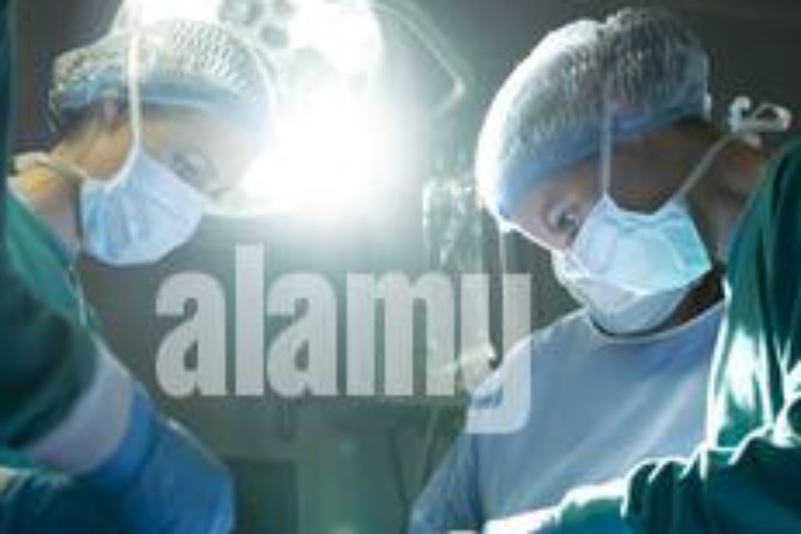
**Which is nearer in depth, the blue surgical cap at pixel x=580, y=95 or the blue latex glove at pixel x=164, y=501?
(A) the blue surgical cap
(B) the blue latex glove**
(B) the blue latex glove

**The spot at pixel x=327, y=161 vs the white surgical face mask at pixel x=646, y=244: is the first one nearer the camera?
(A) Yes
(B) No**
(B) No

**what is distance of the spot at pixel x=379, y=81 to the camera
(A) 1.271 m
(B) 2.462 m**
(B) 2.462 m

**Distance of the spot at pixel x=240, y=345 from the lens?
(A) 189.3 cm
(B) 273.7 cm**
(B) 273.7 cm

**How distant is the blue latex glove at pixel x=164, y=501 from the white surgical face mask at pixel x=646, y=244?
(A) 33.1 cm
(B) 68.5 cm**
(B) 68.5 cm

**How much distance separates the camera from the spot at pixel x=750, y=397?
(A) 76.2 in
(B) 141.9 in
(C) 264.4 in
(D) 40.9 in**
(A) 76.2 in

